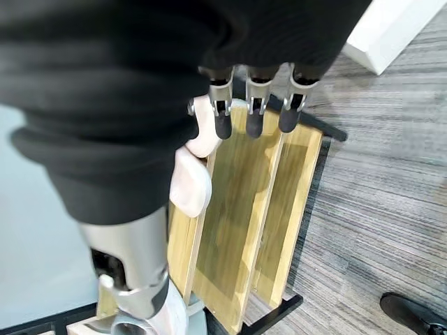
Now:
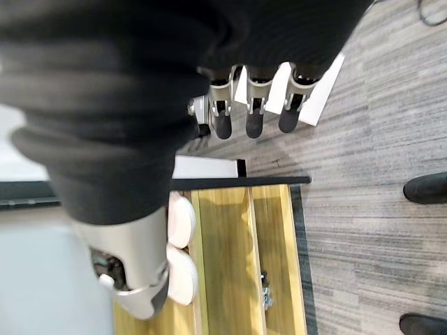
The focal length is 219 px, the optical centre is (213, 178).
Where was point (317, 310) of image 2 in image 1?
[301, 263]
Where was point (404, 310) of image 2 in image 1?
[391, 288]
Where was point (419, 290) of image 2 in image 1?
[415, 275]
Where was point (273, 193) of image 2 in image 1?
[301, 141]
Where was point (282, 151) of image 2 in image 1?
[325, 97]
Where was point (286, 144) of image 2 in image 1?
[333, 89]
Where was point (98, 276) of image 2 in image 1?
on the gripper
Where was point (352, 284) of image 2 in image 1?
[347, 251]
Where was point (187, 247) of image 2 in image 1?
[206, 161]
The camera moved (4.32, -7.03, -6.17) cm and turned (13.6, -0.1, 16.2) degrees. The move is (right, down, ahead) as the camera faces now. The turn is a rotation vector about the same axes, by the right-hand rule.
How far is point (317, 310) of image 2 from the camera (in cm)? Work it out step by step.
Match in image 1: (301, 263)
Lens distortion: small
Without the rotation = (301, 263) rotated by (-13.6, 0.1, -16.2) degrees = (342, 296)
Shift in x = 342 − 317 = 25 px
Pixels from centre = 342 − 213 = 129 px
Depth = (focal length × move right − pixels from centre × move ahead) ÷ shift = (219 × 4.32 − 129 × (-6.17)) ÷ 25 = (946.08 − (-795.93)) ÷ 25 = 1742.01 ÷ 25 = 69.7 cm
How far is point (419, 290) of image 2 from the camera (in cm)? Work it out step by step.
Match in image 1: (415, 275)
Lens distortion: small
Without the rotation = (415, 275) rotated by (-13.6, 0.1, -16.2) degrees = (467, 273)
Shift in x = 467 − 419 = 48 px
Pixels from centre = 467 − 213 = 254 px
Depth = (focal length × move right − pixels from centre × move ahead) ÷ shift = (219 × 4.32 − 254 × (-6.17)) ÷ 48 = (946.08 − (-1567.18)) ÷ 48 = 2513.26 ÷ 48 = 52.4 cm
